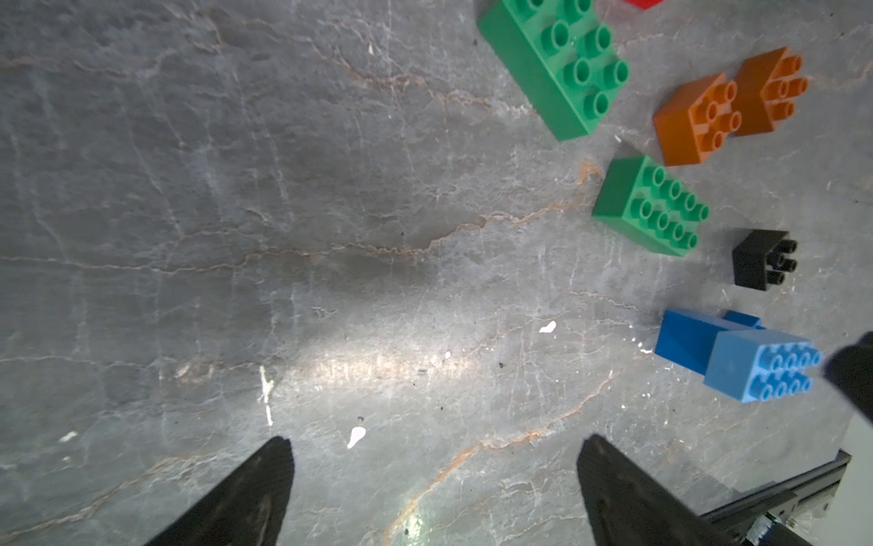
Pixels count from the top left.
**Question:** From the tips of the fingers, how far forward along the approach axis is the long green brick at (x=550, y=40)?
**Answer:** Around 3.0 inches

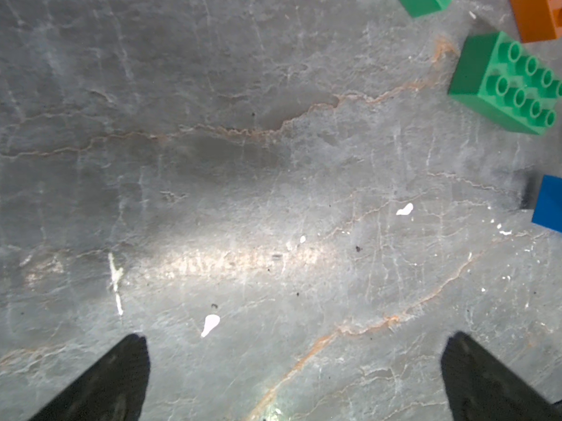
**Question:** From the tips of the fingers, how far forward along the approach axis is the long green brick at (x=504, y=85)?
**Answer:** Around 3.8 inches

